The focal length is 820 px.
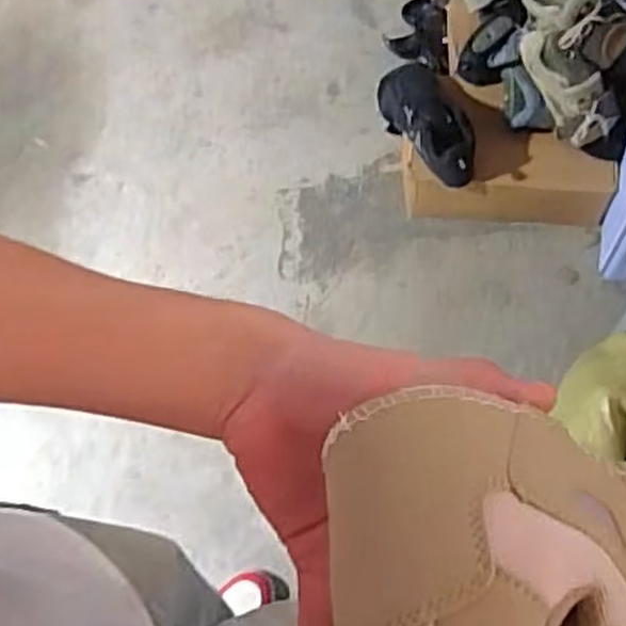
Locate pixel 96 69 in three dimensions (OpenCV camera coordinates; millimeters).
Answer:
(-476, -546, 1855)

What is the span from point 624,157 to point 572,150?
96mm

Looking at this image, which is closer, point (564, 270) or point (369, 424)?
point (369, 424)

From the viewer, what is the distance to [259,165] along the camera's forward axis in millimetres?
1712

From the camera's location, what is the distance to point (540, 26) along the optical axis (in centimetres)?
132.4

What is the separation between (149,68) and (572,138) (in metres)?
0.97

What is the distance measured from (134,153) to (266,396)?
4.920ft

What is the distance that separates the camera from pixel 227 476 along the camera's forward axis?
1.51m

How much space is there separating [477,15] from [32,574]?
4.424 feet

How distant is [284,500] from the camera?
361 millimetres

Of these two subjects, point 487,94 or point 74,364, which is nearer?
point 74,364

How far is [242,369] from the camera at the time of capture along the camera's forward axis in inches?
13.94

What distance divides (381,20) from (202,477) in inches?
41.47

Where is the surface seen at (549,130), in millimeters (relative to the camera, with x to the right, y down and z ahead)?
(440, -340, 1453)

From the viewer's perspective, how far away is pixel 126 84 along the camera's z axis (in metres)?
1.83

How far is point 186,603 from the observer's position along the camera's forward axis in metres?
1.14

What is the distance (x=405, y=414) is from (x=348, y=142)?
150.7 centimetres

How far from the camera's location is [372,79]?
1.76 metres

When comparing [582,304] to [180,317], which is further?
[582,304]

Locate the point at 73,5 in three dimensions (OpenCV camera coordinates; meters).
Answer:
(-0.562, -0.730, 1.961)

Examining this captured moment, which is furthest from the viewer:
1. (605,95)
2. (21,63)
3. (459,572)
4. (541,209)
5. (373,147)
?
(21,63)

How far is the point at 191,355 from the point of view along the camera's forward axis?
36.1cm

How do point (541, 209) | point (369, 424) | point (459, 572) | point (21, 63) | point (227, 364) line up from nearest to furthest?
point (459, 572) < point (369, 424) < point (227, 364) < point (541, 209) < point (21, 63)
